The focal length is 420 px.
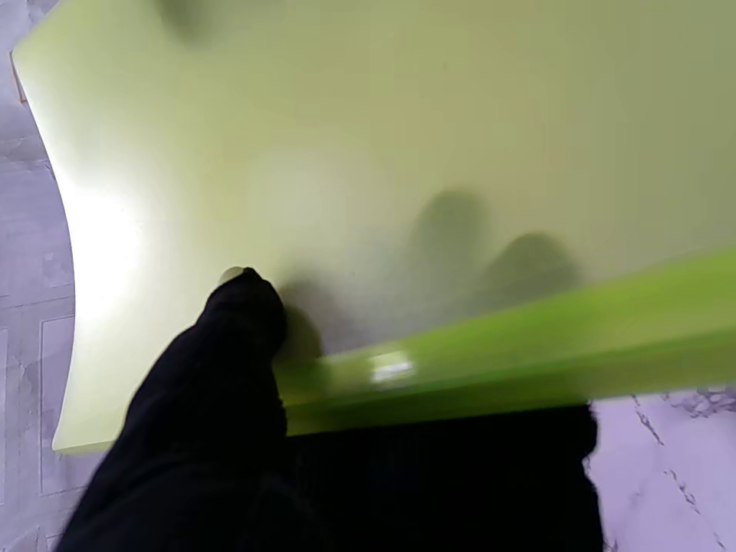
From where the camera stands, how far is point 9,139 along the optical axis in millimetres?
618

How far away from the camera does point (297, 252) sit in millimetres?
128

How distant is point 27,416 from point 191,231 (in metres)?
0.51

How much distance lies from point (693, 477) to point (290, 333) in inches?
10.93

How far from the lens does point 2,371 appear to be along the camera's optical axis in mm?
471

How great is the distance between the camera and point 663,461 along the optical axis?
0.29 metres

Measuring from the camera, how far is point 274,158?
13.9 cm

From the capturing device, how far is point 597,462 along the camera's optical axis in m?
0.35

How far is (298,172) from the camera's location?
0.13 meters

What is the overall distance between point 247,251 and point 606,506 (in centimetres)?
36.3

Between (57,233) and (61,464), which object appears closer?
(61,464)

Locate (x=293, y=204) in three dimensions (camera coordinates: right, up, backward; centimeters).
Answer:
(-2.4, 2.3, -13.3)

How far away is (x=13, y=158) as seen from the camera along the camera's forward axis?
0.60 metres

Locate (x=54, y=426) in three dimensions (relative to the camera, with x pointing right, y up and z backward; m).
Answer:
(-0.385, -0.185, -0.458)

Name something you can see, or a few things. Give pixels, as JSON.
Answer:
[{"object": "folder", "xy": [366, 152]}]

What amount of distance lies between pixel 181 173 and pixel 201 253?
0.04 m
